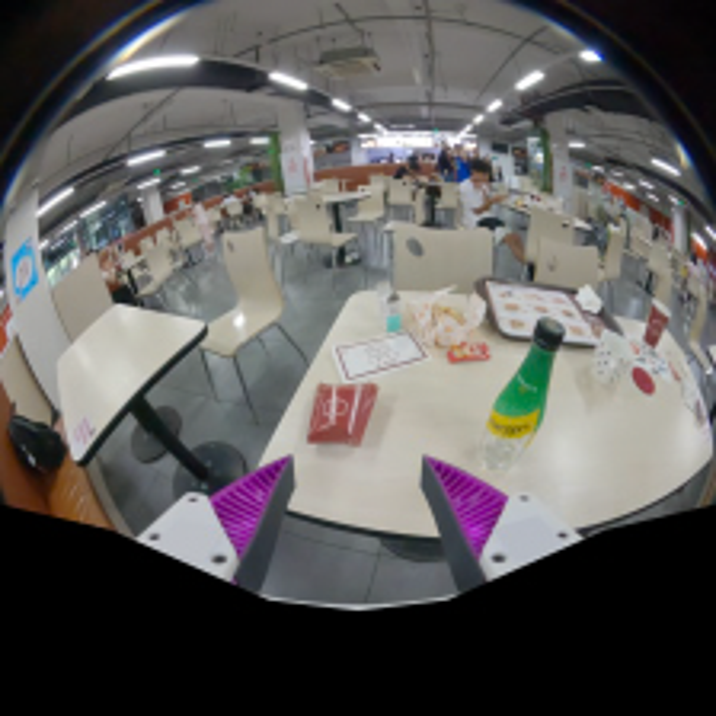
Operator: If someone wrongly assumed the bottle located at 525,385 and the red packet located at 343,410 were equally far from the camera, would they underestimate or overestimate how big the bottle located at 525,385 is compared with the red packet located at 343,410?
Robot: Overestimate
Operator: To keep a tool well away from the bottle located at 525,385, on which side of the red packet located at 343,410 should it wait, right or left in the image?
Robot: Left
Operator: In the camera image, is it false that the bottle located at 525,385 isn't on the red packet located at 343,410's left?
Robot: No
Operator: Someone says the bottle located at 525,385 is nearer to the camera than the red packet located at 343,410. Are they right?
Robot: Yes
